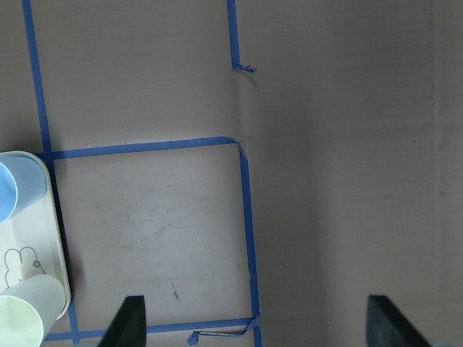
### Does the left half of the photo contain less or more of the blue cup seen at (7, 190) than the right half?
more

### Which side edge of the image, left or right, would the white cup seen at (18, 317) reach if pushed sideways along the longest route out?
right

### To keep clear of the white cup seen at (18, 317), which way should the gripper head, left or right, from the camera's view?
right

